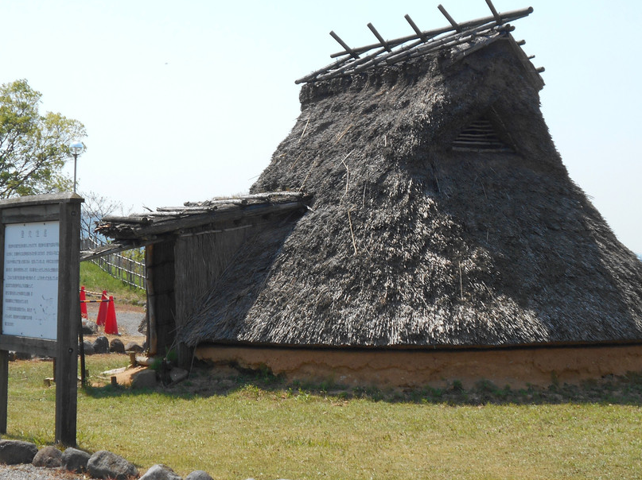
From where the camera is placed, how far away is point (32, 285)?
8.50m

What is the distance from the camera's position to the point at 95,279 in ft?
109

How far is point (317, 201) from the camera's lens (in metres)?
14.1

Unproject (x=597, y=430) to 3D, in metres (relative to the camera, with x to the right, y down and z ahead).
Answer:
(3.17, 2.19, 9.55)

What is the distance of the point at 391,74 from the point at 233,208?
436 cm

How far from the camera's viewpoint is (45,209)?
8.36 metres

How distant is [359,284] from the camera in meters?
12.1

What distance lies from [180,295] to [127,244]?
1705mm

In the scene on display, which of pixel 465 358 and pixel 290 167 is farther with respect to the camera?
pixel 290 167

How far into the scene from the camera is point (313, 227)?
13.5 metres

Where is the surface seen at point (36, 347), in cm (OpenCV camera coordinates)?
(-293, 111, 828)

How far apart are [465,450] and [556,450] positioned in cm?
92

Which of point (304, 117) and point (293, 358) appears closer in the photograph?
point (293, 358)

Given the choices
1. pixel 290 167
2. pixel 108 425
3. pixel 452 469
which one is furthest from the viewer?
pixel 290 167

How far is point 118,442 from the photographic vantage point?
8321 millimetres

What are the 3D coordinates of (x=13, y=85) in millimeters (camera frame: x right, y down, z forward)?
(-16523, -8307, 42754)

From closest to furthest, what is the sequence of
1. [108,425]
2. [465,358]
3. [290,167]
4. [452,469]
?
[452,469] → [108,425] → [465,358] → [290,167]

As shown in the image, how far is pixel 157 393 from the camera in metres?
11.9

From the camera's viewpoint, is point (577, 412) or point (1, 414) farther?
point (577, 412)

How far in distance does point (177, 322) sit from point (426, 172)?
15.9 feet

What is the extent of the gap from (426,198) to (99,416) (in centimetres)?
597

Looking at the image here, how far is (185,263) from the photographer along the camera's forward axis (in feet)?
45.1

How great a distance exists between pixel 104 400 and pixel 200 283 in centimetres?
323
